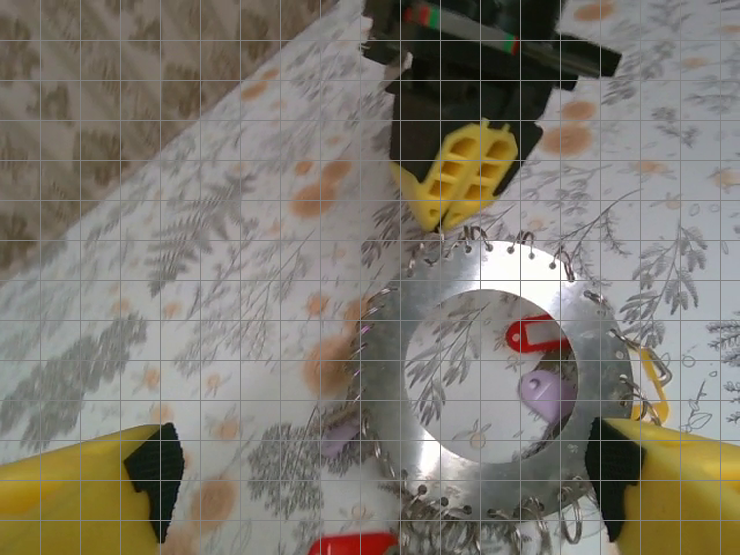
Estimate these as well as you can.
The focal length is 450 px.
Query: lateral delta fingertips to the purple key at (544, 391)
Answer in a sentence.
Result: Relative to the jaws, the side-to-side position of the purple key at (544, 391) is 9.2 cm right.
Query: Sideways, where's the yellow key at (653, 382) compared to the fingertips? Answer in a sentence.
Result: The lateral move that lines the hand up with the yellow key at (653, 382) is 14.5 cm right.
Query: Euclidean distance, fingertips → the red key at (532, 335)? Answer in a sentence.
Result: The Euclidean distance from the gripper fingertips to the red key at (532, 335) is 19.8 cm.
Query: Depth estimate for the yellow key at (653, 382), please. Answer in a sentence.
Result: Measured from the camera, the yellow key at (653, 382) is 23.5 cm away.
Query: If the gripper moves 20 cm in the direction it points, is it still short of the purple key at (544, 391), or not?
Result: no
